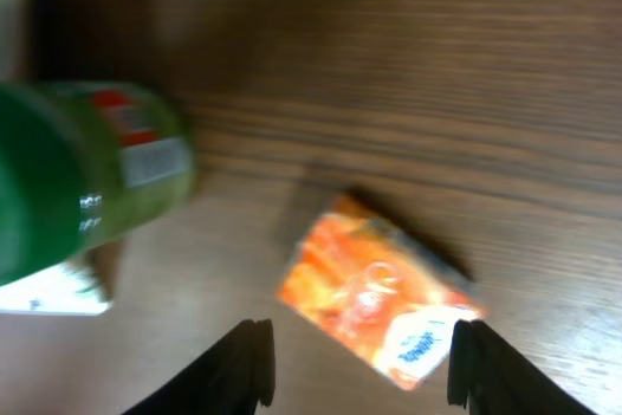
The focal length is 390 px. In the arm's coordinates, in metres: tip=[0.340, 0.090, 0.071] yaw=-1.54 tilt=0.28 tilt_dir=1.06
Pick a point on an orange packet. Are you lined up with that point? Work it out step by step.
Orange packet: pixel (374, 289)
Going straight down, the gripper lands at: (394, 243)
Gap right in the picture: about -0.007 m
Gap up in the picture: about -0.018 m
Picture right, in the arm's axes = (cos(yaw), sin(yaw)) = (cos(-1.54), sin(-1.54)) = (0.031, -1.000)
Picture up, in the arm's axes = (-sin(yaw), cos(yaw)) = (1.000, 0.031)
Move = gap right * picture right + gap up * picture up = -0.007 * (0.031, -1.000) + (-0.018) * (1.000, 0.031) = (-0.018, 0.006) m
New position = tip + move = (0.340, 0.090) + (-0.018, 0.006) = (0.322, 0.096) m
Distance to move = sqrt((-0.018)^2 + 0.006^2) = 0.019 m
Lined up (within 0.02 m)? 0.019 < 0.02, so yes
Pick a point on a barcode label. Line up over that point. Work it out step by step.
Barcode label: pixel (159, 160)
Going straight down, the gripper lands at: (394, 243)
Gap right in the picture: about -0.098 m
Gap up in the picture: about 0.031 m
Picture right, in the arm's axes = (cos(yaw), sin(yaw)) = (cos(-1.54), sin(-1.54)) = (0.031, -1.000)
Picture up, in the arm's axes = (-sin(yaw), cos(yaw)) = (1.000, 0.031)
Move = gap right * picture right + gap up * picture up = -0.098 * (0.031, -1.000) + 0.031 * (1.000, 0.031) = (0.028, 0.099) m
New position = tip + move = (0.340, 0.090) + (0.028, 0.099) = (0.368, 0.189) m
Distance to move = sqrt(0.028^2 + 0.099^2) = 0.103 m
Lined up to begin with (within 0.02 m)? 0.103 >= 0.02, so no
